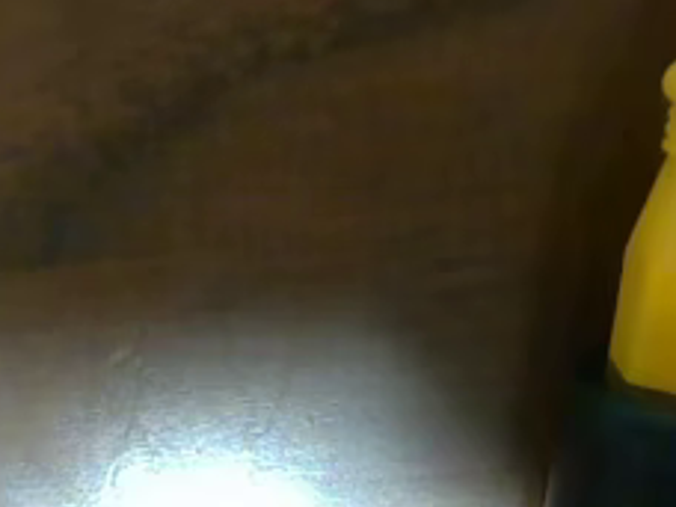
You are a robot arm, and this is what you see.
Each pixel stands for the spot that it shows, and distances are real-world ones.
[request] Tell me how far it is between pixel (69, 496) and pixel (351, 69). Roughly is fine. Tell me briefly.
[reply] About 0.05 m, straight-line.
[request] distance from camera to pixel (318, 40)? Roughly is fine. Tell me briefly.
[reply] Looks like 0.08 m.
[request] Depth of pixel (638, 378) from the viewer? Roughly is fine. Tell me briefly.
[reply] Depth: 0.07 m.
